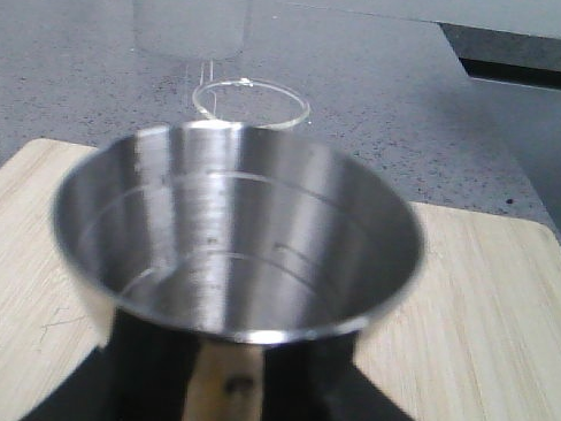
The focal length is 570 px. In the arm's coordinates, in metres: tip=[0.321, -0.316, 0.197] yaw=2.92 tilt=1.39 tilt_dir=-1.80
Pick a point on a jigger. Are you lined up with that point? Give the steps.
Jigger: pixel (239, 228)
Spot straight below the gripper: (214, 343)
Gap right in the picture ≈ 0.003 m
Gap up in the picture ≈ -0.002 m
Picture right, in the arm's axes = (cos(yaw), sin(yaw)) = (cos(2.92), sin(2.92)) = (-0.976, 0.220)
Picture up, in the arm's axes = (-sin(yaw), cos(yaw)) = (-0.220, -0.976)
Move = gap right × picture right + gap up × picture up = 0.003 × (-0.976, 0.220) + (-0.002) × (-0.220, -0.976) = (-0.002, 0.003) m
Goal = tip + move = (0.321, -0.316) + (-0.002, 0.003) = (0.319, -0.313) m
Length of the move = √((-0.002)² + 0.003²) = 0.004 m
Lined up (within 0.02 m)? 0.004 < 0.02, so yes
